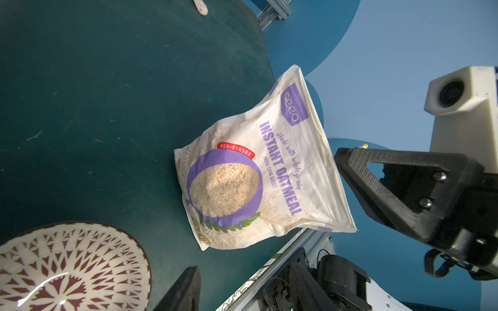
the patterned bowl @ 71,266 depth from viewpoint: 14.9 centimeters
the bag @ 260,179 depth from viewpoint: 18.4 centimeters
fingertip line-up move for the patterned bowl @ 71,266: 15.0 centimeters to the left, then 5.0 centimeters down
L/R of the bag w.r.t. gripper: Right
